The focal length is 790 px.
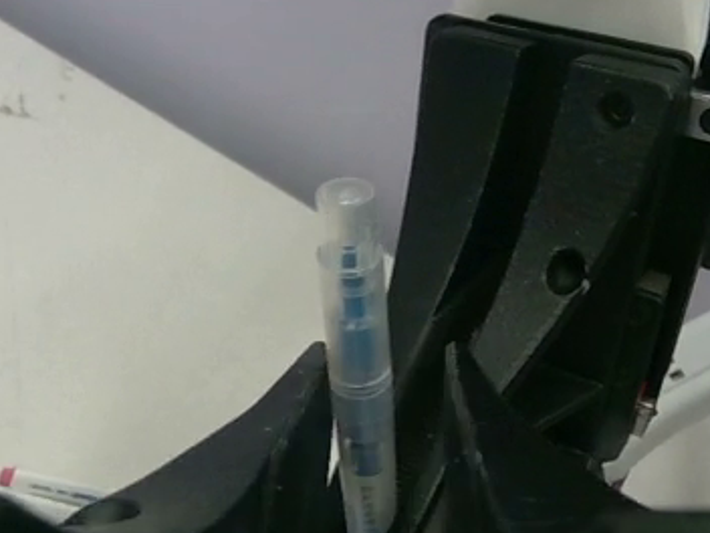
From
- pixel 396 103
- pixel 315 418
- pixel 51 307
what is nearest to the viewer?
pixel 315 418

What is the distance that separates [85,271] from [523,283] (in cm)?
50.3

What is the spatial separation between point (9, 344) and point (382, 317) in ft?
1.546

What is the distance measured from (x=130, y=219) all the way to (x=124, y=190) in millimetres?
32

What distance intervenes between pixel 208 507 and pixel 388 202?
720 millimetres

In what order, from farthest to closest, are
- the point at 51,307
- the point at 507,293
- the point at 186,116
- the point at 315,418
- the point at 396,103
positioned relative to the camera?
the point at 186,116 → the point at 396,103 → the point at 51,307 → the point at 507,293 → the point at 315,418

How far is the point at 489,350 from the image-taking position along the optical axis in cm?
15.4

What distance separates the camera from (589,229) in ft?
0.498

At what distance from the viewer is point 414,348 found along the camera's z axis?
0.524 feet

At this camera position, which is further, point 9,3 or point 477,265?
point 9,3

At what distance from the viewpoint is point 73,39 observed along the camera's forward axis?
0.812m

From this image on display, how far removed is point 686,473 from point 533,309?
636 millimetres

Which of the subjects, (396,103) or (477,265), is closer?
(477,265)

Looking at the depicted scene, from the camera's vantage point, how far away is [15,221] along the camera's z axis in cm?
60.9

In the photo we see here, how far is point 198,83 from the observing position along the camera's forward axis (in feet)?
2.596

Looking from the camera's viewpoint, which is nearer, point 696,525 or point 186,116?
point 696,525

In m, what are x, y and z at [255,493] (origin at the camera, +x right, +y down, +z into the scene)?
(-0.010, 0.023, 0.082)

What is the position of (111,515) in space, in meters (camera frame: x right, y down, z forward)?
(-0.023, 0.024, 0.078)

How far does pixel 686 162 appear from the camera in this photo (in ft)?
0.565

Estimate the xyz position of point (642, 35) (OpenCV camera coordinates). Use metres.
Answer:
(0.063, -0.050, 0.166)

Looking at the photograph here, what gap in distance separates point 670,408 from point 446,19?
352mm

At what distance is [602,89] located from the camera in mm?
150

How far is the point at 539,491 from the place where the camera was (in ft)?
0.240
